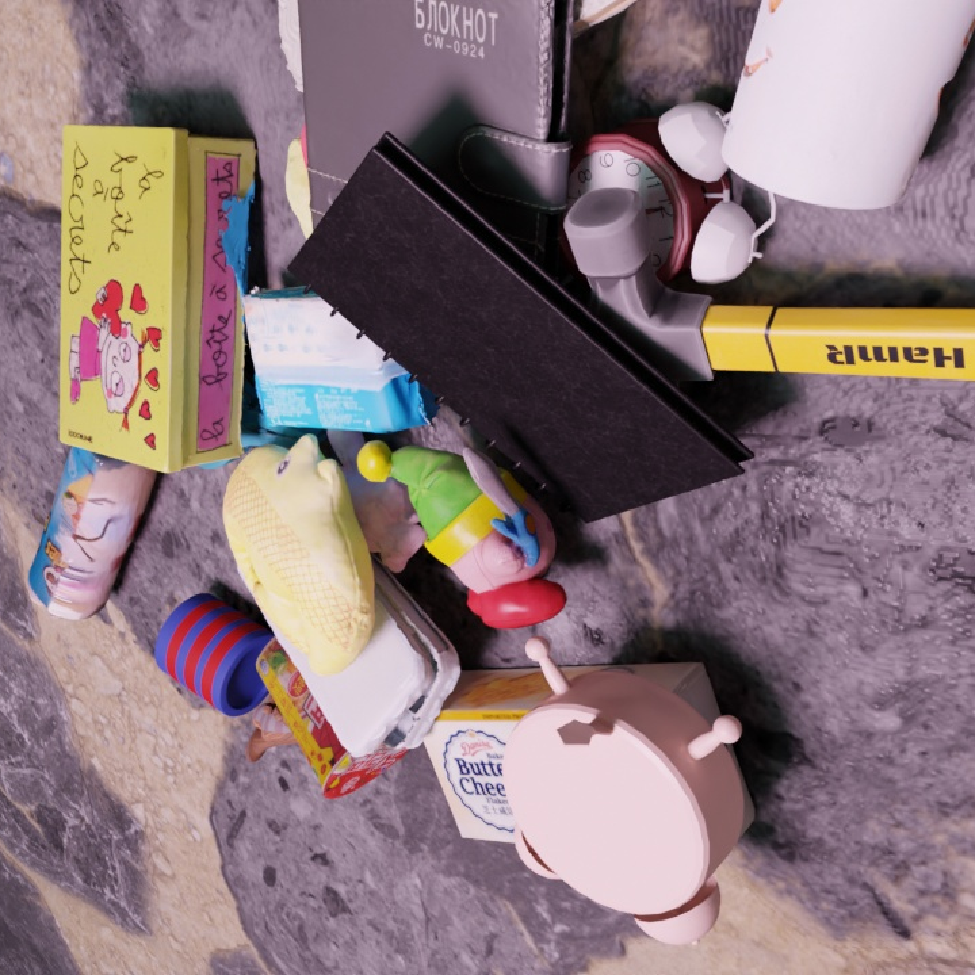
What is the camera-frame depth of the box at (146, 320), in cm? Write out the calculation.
Edges: (159, 127), (148, 470)
True span across the view: about 23.2 cm
Span in the image = sqrt((159 - 148)^2 + (470 - 127)^2) = 343 px
Focal length: about 1240 px
Distance from the camera = focal length * true span / span in the image = 1240 * 23.2 / 343 = 83.9 cm
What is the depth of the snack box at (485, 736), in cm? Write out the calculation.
Edges: (453, 817), (703, 665)
True span across the view: about 18.9 cm
Span in the image = sqrt((703 - 453)^2 + (817 - 665)^2) = 293 px
Distance from the camera = focal length * true span / span in the image = 1240 * 18.9 / 293 = 80.0 cm
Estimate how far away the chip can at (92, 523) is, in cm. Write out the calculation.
Edges: (115, 459), (62, 618)
True span across the view: about 14.3 cm
Span in the image = sqrt((115 - 62)^2 + (618 - 459)^2) = 168 px
Distance from the camera = focal length * true span / span in the image = 1240 * 14.3 / 168 = 105.5 cm
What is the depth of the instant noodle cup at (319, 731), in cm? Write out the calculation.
Edges: (256, 660), (385, 770)
True span across the view: about 12.6 cm
Span in the image = sqrt((385 - 256)^2 + (770 - 660)^2) = 170 px
Distance from the camera = focal length * true span / span in the image = 1240 * 12.6 / 170 = 91.9 cm
